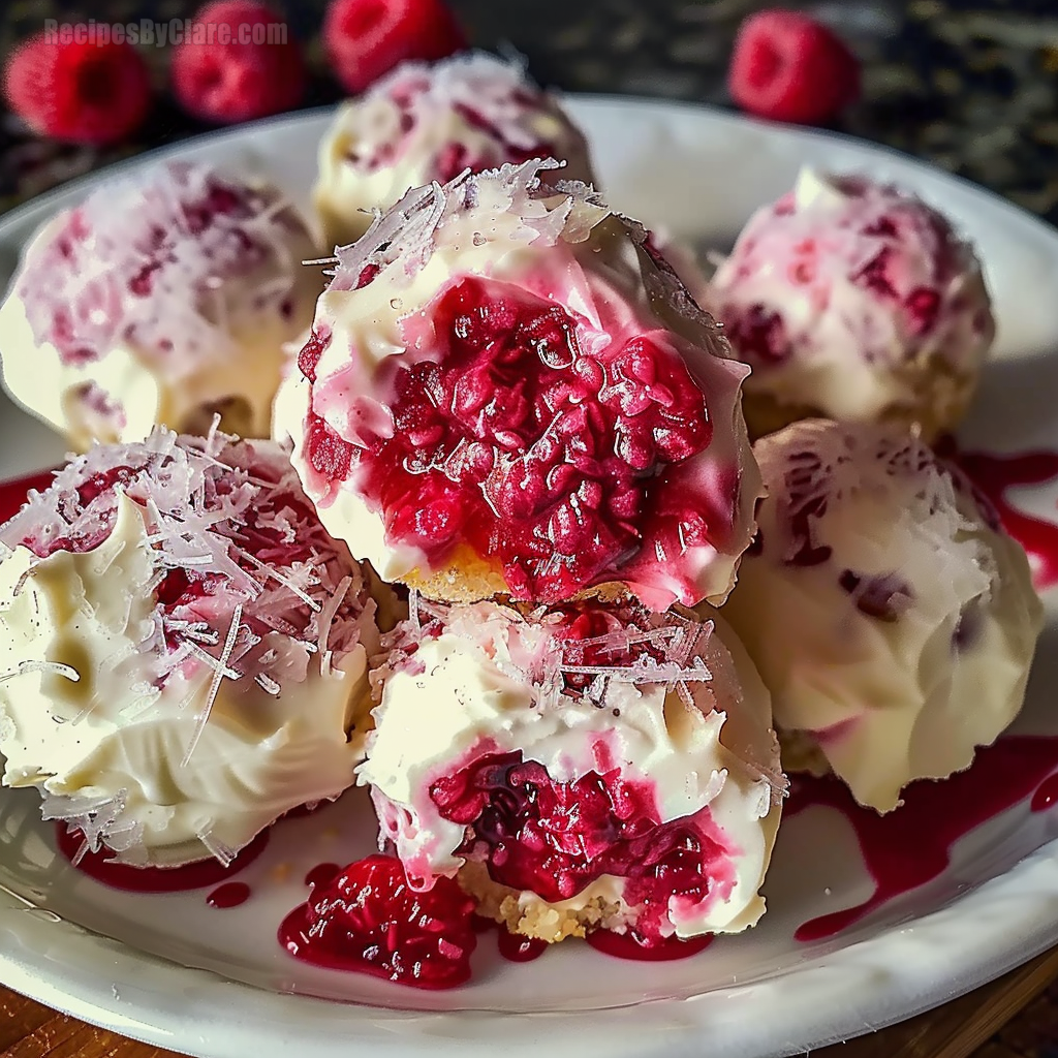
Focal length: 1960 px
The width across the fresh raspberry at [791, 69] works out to 2 centimeters.
